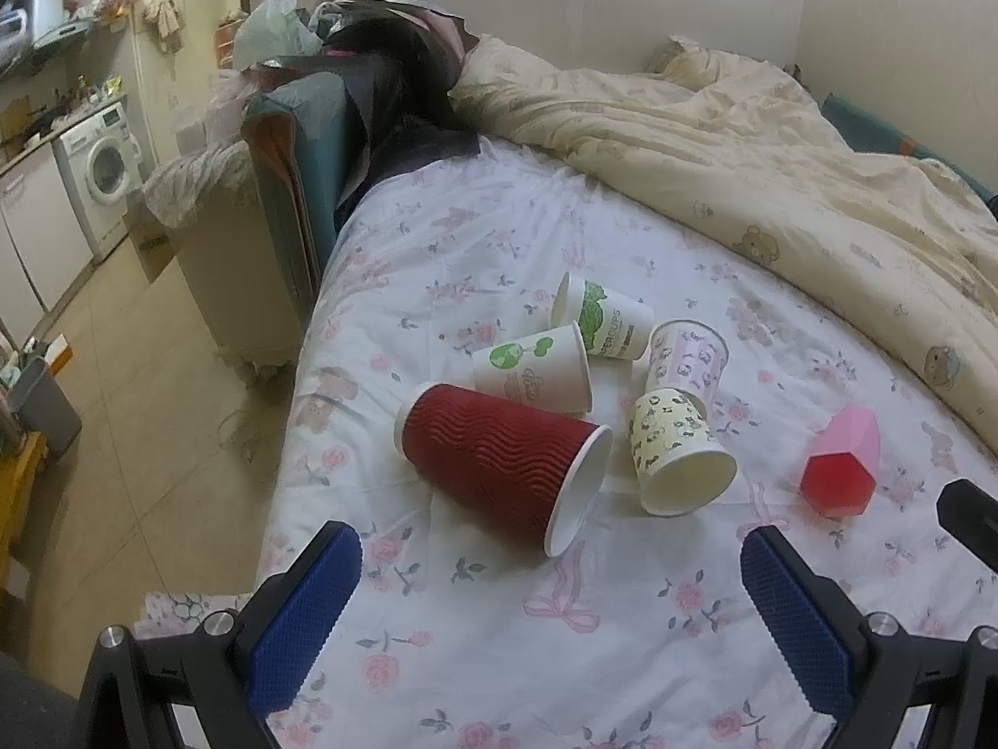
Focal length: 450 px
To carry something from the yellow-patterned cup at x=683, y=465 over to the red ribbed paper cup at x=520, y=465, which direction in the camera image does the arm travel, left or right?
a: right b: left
b
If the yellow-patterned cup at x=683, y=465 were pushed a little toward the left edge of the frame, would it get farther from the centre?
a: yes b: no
b
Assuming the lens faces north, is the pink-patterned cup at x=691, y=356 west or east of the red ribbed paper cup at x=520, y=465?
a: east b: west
a
